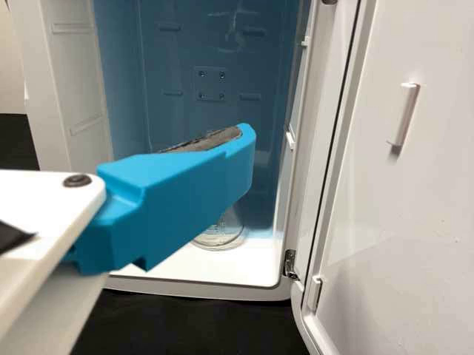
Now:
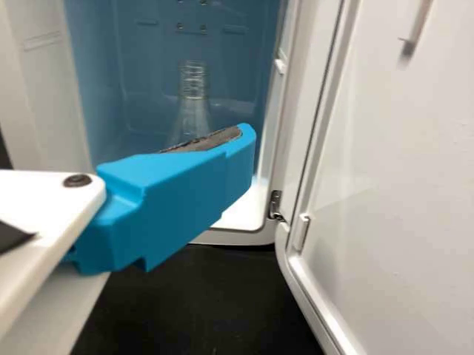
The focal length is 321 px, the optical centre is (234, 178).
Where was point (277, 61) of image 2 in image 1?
[287, 135]
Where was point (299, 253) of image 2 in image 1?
[314, 313]
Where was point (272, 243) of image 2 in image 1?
[289, 300]
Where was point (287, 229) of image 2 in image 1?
[302, 288]
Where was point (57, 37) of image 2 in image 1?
[97, 118]
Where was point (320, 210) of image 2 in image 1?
[331, 274]
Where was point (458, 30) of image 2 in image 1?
[433, 143]
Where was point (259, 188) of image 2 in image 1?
[275, 244]
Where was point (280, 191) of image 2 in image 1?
[294, 250]
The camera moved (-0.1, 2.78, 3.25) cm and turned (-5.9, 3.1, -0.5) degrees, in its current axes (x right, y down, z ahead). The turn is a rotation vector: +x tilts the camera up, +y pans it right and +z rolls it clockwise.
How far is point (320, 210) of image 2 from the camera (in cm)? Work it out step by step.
Match in image 1: (331, 274)
Lens distortion: small
With the camera's turn undone = (331, 274) rotated by (5.9, -3.1, 0.5) degrees = (310, 239)
Shift in y = 239 - 210 = 29 px
Pixels from centre = 239 - 178 = 61 px
Depth = (focal length · move down - pixels from centre · move ahead) / shift = (321 · 2.78 - 61 · 3.25) / 29 = (892.38 - 198.25) / 29 = 694.13 / 29 = 23.9 cm
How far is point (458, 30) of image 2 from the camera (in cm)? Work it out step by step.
Match in image 1: (433, 143)
Lens distortion: small
With the camera's turn undone = (433, 143) rotated by (5.9, -3.1, 0.5) degrees = (413, 112)
Shift in y = 112 - 30 = 82 px
Pixels from centre = 112 - 178 = -66 px
Depth = (focal length · move down - pixels from centre · move ahead) / shift = (321 · 2.78 - (-66) · 3.25) / 82 = (892.38 - (-214.5)) / 82 = 1106.88 / 82 = 13.5 cm
